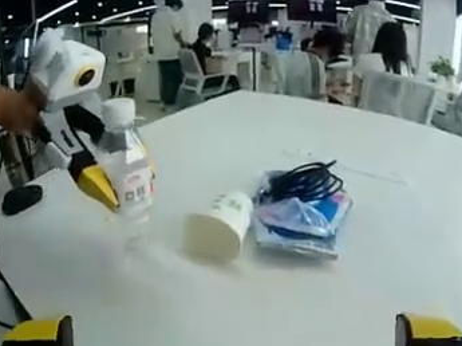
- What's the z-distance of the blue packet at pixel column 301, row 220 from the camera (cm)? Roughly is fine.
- 36 cm
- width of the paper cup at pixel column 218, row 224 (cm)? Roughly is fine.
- 7 cm
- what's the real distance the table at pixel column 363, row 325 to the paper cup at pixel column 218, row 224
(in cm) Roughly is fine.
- 20 cm
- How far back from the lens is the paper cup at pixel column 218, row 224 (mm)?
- 321 mm
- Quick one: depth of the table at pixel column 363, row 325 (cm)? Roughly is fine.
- 25 cm
